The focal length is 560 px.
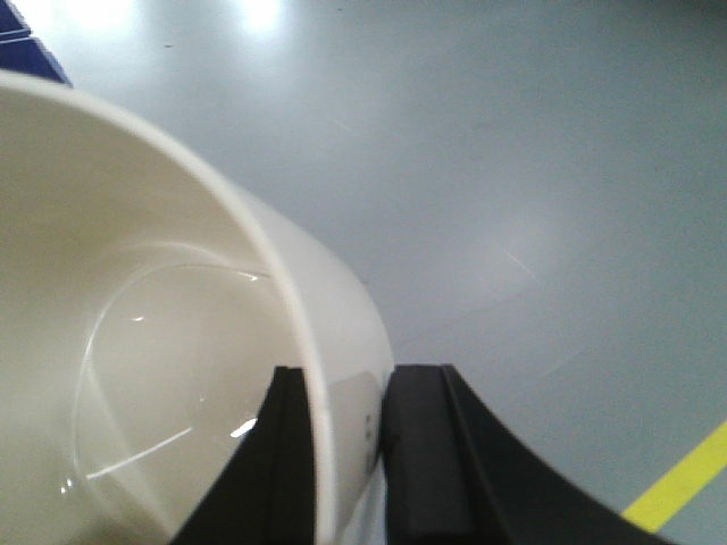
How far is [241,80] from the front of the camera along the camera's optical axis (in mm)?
2001

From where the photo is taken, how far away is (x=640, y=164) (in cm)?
156.3

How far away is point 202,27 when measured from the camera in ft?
7.48

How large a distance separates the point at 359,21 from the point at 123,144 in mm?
2278

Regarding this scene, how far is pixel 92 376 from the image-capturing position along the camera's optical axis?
0.17 metres

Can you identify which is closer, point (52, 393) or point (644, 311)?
point (52, 393)

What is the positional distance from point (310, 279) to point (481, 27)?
2.22 m

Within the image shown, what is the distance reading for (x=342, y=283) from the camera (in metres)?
0.14

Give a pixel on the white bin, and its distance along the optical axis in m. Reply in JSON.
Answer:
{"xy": [148, 340], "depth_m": 0.173}

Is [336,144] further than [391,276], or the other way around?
[336,144]

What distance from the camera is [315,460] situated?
3.48 inches

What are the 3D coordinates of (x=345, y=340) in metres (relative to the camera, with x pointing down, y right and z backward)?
(0.017, -0.004, -0.109)

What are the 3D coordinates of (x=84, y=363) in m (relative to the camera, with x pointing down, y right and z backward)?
(0.034, -0.085, -0.173)

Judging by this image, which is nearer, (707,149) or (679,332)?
(679,332)

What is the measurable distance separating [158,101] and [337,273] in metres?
2.01

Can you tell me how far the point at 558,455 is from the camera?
1.05 meters

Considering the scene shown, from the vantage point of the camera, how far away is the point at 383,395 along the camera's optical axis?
116 millimetres

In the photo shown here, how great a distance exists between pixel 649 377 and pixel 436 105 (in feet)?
3.43
